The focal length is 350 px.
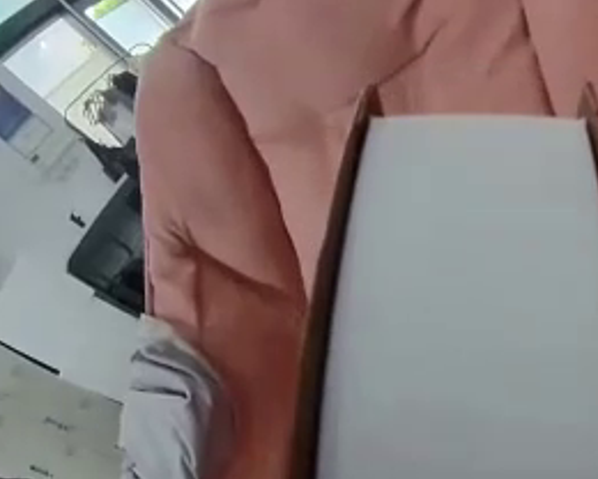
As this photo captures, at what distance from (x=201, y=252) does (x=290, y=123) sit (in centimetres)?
19.2

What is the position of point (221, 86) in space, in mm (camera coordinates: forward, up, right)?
(473, 191, -106)

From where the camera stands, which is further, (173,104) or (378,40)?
(173,104)

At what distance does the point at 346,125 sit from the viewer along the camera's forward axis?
0.36 meters

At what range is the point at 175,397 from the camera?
36.2 centimetres

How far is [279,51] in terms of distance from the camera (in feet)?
1.23

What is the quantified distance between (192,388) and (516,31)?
16.96 inches

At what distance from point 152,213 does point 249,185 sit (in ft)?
0.44

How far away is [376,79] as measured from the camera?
31.4cm

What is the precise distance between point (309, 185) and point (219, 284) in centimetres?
16.6

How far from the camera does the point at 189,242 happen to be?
475 mm

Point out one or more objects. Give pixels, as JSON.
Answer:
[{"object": "book", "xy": [474, 346]}]

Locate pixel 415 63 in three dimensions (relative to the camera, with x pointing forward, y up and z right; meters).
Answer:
(0.281, 0.153, 0.086)

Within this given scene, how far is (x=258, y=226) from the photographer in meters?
0.46

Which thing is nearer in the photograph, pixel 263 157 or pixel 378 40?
pixel 378 40

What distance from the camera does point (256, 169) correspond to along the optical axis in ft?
1.53

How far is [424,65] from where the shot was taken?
0.28 m
